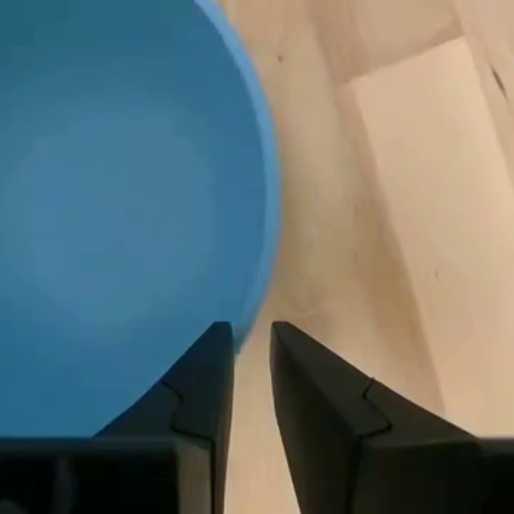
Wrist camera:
In this image, how far are the gripper's fingertips from the blue bowl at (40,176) (centimetres)? No need to be exact. About 12cm
